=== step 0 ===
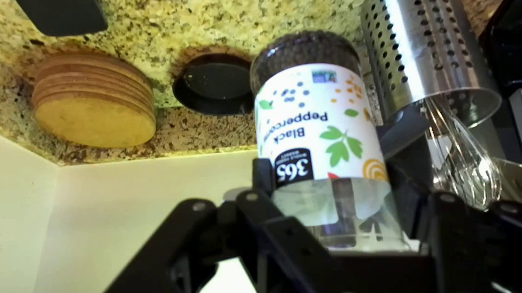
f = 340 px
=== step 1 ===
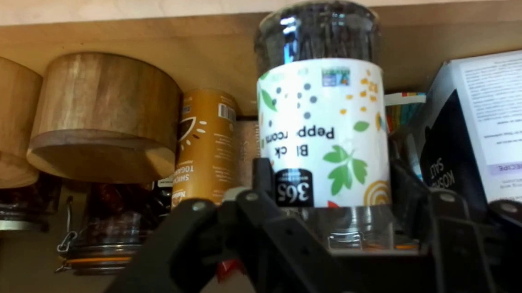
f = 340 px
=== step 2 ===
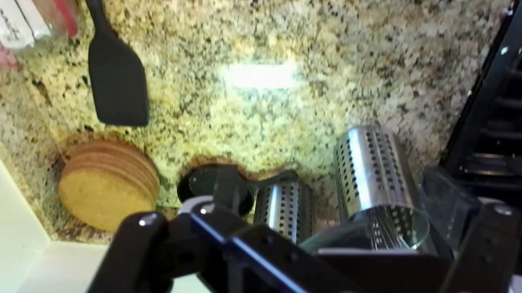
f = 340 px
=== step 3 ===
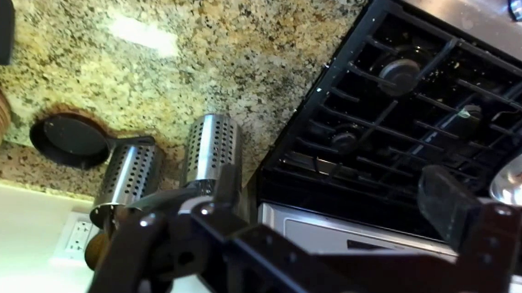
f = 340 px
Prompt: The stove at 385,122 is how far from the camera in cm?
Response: 73.3

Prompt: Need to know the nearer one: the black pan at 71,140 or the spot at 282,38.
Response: spot at 282,38

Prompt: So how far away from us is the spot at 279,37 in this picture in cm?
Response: 60.1

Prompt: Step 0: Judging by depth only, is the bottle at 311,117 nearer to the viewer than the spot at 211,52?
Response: yes

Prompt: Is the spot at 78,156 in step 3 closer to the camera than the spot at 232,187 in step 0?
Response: no

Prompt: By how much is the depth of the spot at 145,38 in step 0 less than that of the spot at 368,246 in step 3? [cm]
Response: 31.0

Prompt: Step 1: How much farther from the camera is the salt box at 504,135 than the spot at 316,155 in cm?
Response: 6.9

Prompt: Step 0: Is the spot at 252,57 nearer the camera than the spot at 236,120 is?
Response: yes

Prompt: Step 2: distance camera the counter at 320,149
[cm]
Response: 62.2

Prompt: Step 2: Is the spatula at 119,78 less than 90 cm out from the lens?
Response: yes

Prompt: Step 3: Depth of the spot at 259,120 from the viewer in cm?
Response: 73.9

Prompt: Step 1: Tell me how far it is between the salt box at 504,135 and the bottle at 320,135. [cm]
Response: 14.7

